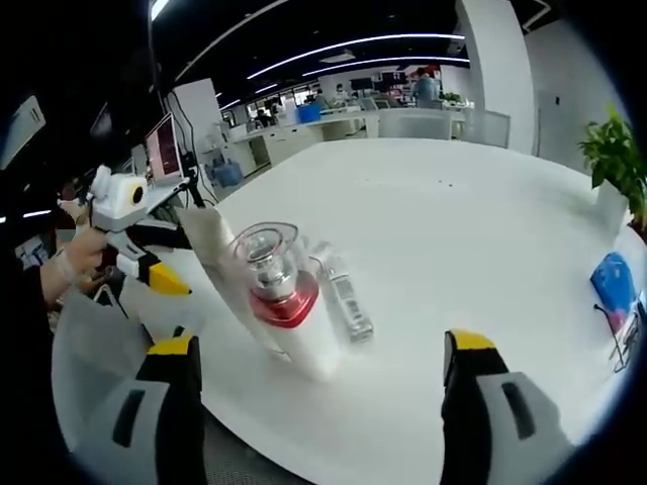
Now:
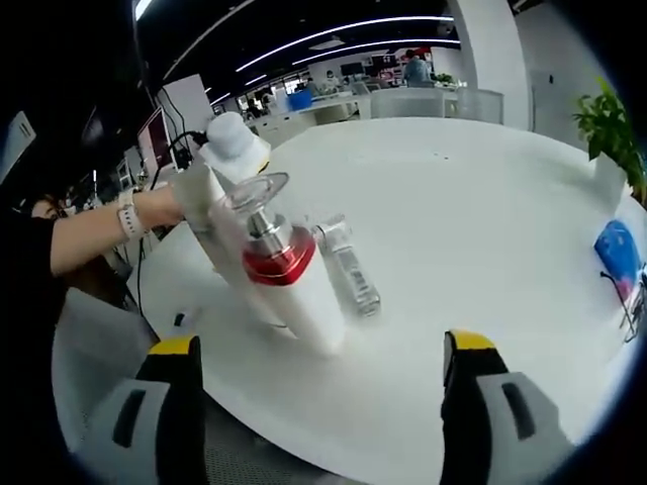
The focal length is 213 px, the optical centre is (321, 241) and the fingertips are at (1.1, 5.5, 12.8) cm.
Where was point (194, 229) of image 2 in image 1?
[201, 261]
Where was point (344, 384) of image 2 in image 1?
[338, 407]
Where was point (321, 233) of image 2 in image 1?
[319, 264]
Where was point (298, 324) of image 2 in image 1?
[297, 354]
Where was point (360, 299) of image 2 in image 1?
[354, 327]
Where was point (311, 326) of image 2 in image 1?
[310, 358]
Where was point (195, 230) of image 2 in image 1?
[202, 262]
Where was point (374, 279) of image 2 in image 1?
[368, 308]
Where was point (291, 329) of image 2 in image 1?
[290, 357]
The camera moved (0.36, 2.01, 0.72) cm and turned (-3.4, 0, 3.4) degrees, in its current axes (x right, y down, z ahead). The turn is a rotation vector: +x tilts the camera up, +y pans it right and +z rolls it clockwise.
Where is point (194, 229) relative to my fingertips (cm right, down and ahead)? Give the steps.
In image 1: (201, 261)
Lens distortion: too large to triangulate
Depth by eye ≈ 13.3 cm
Right of the camera ≈ -9.1 cm
Down from the camera ≈ -0.9 cm
From the fingertips = (right, down, depth) − fingertips = (-9.1, -0.9, 13.3) − (1.1, 5.5, 12.8) = (-10.2, -6.4, 0.5) cm
Between the fingers? no
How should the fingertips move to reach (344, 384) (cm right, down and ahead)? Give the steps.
In image 1: (338, 407)
Lens distortion: too large to triangulate
Depth by eye ≈ 15.9 cm
Right of the camera ≈ 2.0 cm
Down from the camera ≈ 12.8 cm
From the fingertips = (right, down, depth) − fingertips = (2.0, 12.8, 15.9) − (1.1, 5.5, 12.8) = (0.9, 7.3, 3.1) cm
Between the fingers? no
